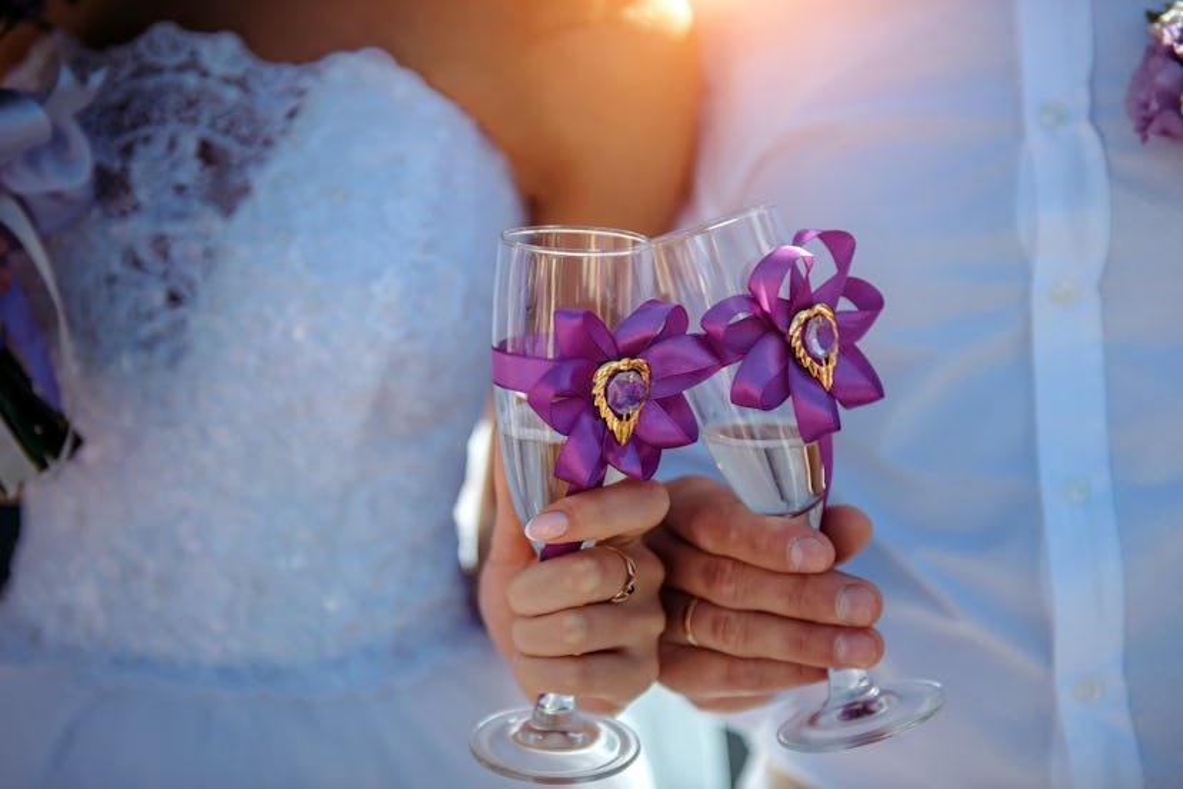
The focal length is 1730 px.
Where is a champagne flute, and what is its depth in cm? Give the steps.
Pixel: (535, 458)
Endpoints: (547, 779), (560, 226)
Size in pixels = √((560 - 547)² + (779 - 226)²) = 553 px
Actual size ≈ 22.4 cm
Distance from the camera = focal length · actual size / size in pixels = 1730 · 22.4 / 553 = 70.1 cm
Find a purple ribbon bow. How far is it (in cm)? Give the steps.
Pixel: (613, 390)
Endpoints: (553, 428), (702, 336)
Size in pixels = √((702 - 553)² + (428 - 336)²) = 175 px
Actual size ≈ 6.8 cm
Distance from the camera = focal length · actual size / size in pixels = 1730 · 6.8 / 175 = 67.2 cm
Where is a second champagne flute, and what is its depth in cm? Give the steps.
Pixel: (787, 410)
Endpoints: (740, 213), (865, 741)
Size in pixels = √((865 - 740)² + (741 - 213)²) = 543 px
Actual size ≈ 22.4 cm
Distance from the camera = focal length · actual size / size in pixels = 1730 · 22.4 / 543 = 71.4 cm
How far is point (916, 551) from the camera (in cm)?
88.8
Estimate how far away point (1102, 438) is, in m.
0.84
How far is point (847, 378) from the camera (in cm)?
71.0
